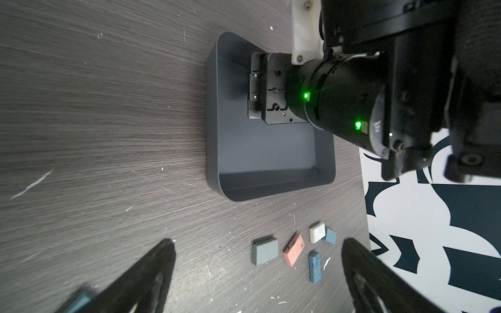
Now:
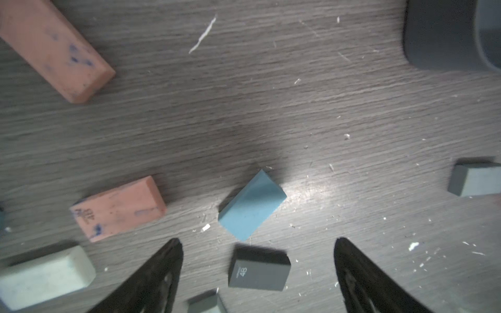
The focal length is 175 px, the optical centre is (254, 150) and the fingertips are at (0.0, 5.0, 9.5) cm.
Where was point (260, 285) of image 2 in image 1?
out of view
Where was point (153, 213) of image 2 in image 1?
out of view
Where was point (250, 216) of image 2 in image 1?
out of view
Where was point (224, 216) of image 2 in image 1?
out of view
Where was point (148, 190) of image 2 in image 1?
out of view
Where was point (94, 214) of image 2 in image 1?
out of view
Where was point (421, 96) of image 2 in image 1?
[223, 206]
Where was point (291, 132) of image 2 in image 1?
[122, 248]
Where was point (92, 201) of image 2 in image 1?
out of view
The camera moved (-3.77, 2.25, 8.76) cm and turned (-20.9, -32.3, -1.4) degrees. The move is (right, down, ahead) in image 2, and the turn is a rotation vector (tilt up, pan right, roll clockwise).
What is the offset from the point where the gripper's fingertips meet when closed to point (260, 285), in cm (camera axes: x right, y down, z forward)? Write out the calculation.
In image 1: out of view, so can't triangulate
Estimated depth ≈ 13.4 cm
Right of the camera ≈ 0.4 cm
Down from the camera ≈ 9.7 cm
From the fingertips = (right, down, depth) - fingertips = (0.4, 9.7, 13.4) - (0.0, 5.0, 9.5) = (0.4, 4.7, 3.9) cm
Between the fingers? no
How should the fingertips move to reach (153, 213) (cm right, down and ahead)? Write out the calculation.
In image 1: out of view, so can't triangulate
Estimated depth ≈ 10.9 cm
Right of the camera ≈ -6.3 cm
Down from the camera ≈ 3.7 cm
From the fingertips = (right, down, depth) - fingertips = (-6.3, 3.7, 10.9) - (0.0, 5.0, 9.5) = (-6.3, -1.3, 1.4) cm
Between the fingers? no
